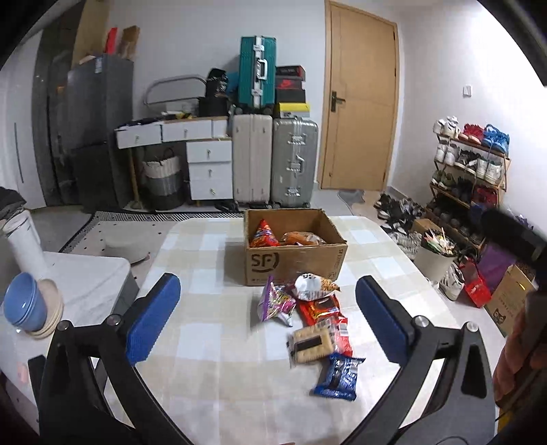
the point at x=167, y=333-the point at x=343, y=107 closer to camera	The point at x=167, y=333.
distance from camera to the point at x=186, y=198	1.80 m.
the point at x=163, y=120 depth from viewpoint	1.38 m.
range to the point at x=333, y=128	1.99 m.
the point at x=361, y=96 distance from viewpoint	1.85 m.
